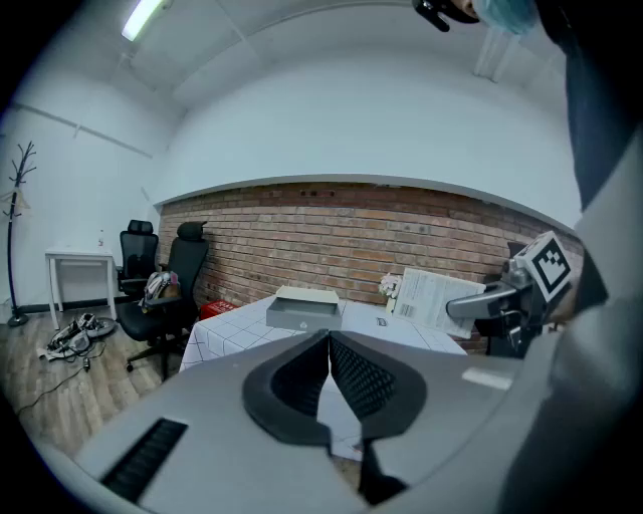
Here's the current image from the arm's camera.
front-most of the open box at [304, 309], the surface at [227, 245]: open box at [304, 309]
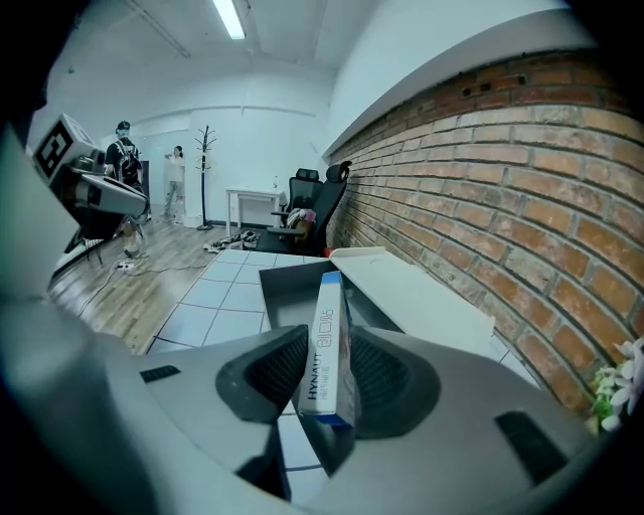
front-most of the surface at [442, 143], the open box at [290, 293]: open box at [290, 293]
